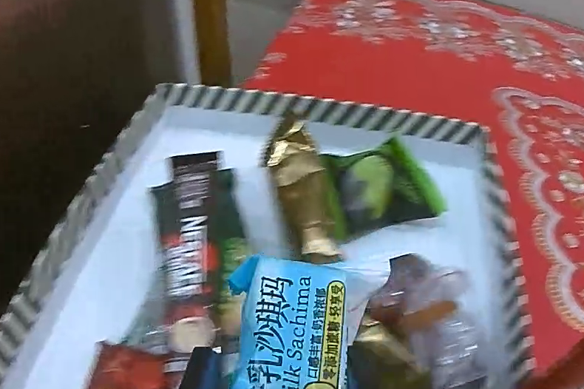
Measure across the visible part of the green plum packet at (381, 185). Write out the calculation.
True size ≈ 4.4 cm
Opposite edges: (373, 149), (390, 224)
Apparent size = sqrt((390 - 373)^2 + (224 - 149)^2) = 77 px
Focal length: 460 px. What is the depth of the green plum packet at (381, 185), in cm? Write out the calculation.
Distance from the camera = focal length * true size / apparent size = 460 * 4.4 / 77 = 26.3 cm
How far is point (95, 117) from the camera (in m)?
0.520
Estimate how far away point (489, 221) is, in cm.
24.6
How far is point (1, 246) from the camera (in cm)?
39.3
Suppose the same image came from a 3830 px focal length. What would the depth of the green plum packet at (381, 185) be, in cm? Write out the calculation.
Distance from the camera = focal length * true size / apparent size = 3830 * 4.4 / 77 = 218.9 cm
